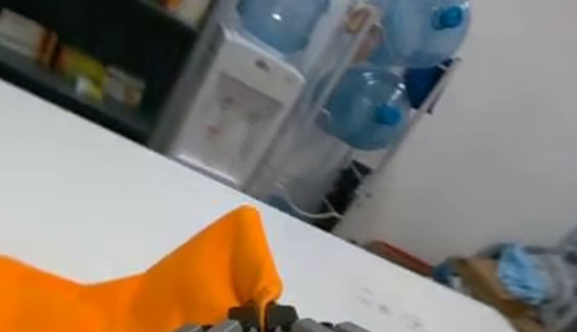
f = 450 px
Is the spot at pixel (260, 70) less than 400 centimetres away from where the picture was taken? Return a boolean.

true

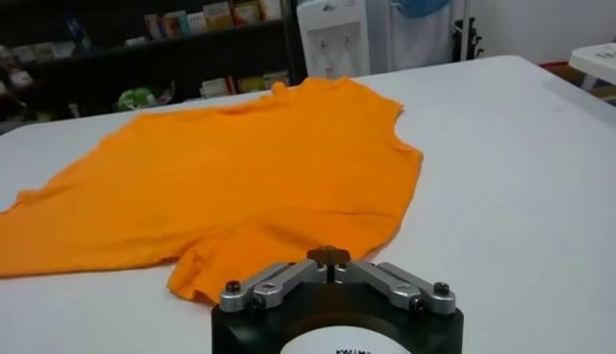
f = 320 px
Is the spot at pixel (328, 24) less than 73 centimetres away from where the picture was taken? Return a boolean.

false

